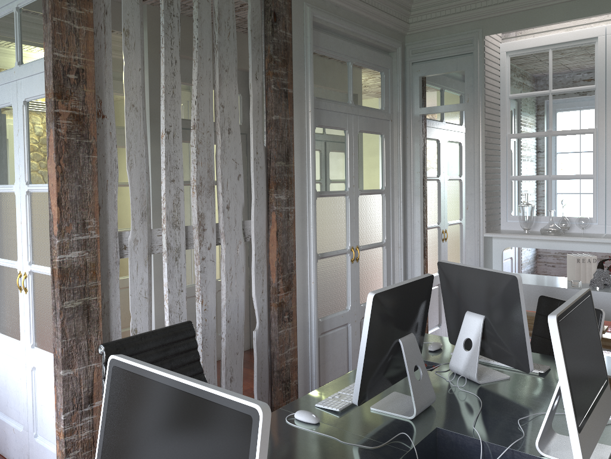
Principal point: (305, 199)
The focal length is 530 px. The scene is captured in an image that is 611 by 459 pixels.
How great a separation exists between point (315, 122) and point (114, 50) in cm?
245

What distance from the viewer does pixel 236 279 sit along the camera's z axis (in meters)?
2.89

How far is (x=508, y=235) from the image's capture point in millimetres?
3832

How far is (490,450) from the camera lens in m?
1.75

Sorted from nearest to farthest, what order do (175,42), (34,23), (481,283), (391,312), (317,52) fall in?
1. (391,312)
2. (481,283)
3. (175,42)
4. (34,23)
5. (317,52)

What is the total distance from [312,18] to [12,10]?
5.63ft

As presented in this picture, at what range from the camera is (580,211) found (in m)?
3.85

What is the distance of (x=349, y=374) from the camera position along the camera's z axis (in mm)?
2387

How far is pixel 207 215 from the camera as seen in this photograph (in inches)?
107

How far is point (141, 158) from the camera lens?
95.3 inches

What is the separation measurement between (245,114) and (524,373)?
3489 mm

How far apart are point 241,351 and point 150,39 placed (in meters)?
2.54

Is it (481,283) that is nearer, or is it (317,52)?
(481,283)

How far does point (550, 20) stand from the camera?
11.8ft

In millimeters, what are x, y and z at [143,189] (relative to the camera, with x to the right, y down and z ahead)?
(-745, -49, 2429)

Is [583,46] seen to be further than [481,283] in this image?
Yes

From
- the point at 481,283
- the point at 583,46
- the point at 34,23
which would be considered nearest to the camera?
the point at 481,283

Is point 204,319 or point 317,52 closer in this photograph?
point 204,319

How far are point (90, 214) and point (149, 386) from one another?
4.14 feet

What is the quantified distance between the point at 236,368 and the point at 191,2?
2.73 metres

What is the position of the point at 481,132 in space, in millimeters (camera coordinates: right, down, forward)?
(1309, -500, 3921)

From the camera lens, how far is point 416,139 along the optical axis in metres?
4.25

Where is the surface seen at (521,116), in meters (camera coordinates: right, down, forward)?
(1.67, -0.64, 4.09)
